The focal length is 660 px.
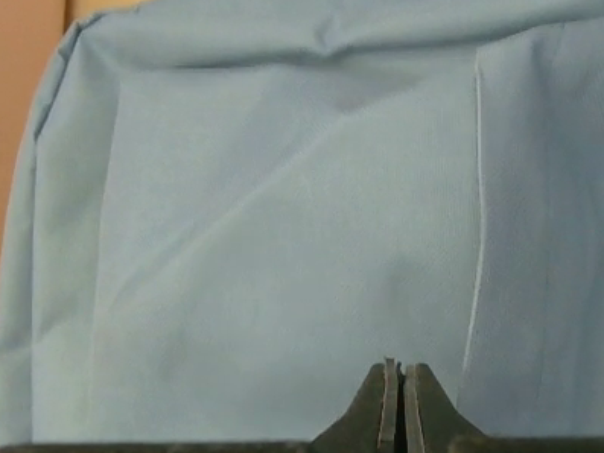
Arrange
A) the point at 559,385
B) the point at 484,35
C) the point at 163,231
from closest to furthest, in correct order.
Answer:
1. the point at 559,385
2. the point at 484,35
3. the point at 163,231

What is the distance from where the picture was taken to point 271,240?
8.88 inches

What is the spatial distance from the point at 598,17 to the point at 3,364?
0.25 metres

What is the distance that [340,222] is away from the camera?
0.22 m

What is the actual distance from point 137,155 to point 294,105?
64mm

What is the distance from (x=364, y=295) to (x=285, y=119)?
0.07m

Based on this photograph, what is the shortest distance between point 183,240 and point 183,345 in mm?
36

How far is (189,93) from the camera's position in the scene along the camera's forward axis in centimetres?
25.6

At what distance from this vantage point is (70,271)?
0.27 metres

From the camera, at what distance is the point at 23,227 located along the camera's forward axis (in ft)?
0.90

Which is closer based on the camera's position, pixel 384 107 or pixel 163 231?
pixel 384 107

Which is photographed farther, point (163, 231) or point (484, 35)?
point (163, 231)

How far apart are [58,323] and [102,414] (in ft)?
0.14

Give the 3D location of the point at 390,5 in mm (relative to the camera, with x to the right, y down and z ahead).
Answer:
(32, -80, 236)

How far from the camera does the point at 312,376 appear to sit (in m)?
0.22

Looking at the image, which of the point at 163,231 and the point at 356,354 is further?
the point at 163,231

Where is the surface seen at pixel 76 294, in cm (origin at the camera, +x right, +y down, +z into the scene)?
(-8.3, 2.5, 26.4)

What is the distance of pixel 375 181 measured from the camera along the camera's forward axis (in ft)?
0.70

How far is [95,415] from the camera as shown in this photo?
243 mm

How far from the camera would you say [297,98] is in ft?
0.78

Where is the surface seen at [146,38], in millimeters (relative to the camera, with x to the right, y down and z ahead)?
(-58, -72, 265)

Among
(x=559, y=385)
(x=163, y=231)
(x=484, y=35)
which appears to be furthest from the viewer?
(x=163, y=231)

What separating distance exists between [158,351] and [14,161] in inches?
7.38
